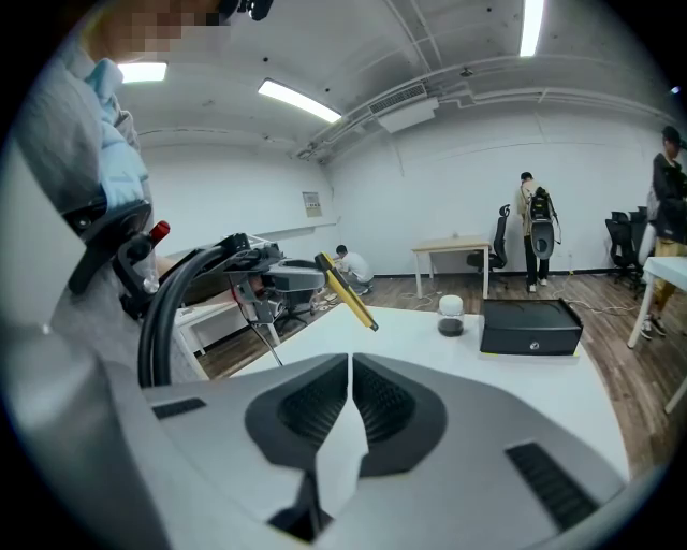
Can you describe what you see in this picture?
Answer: A gripper reaches over a white table holding a dark box and a small white-topped container, while several people are around a white-walled room with a wooden floor, desks and office chairs.
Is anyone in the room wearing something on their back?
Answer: Yes, a person standing near the far wall has a pack on their back.
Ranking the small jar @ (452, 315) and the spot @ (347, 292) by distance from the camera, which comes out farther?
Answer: The small jar.
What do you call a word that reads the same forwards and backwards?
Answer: A palindrome
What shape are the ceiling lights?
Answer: The ceiling lights are long, narrow rectangles.
